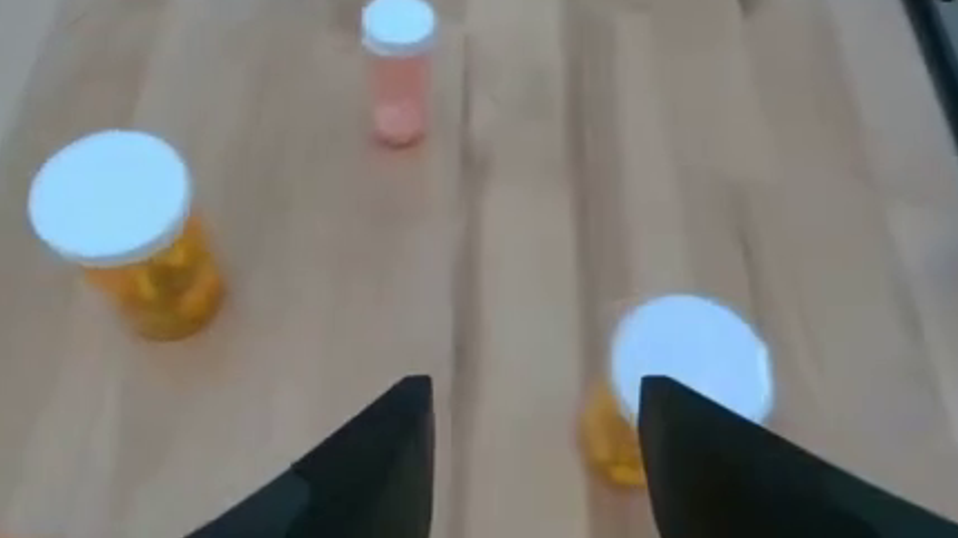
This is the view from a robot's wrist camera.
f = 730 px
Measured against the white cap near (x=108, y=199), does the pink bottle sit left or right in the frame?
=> right
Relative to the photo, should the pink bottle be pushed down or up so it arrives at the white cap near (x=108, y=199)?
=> down
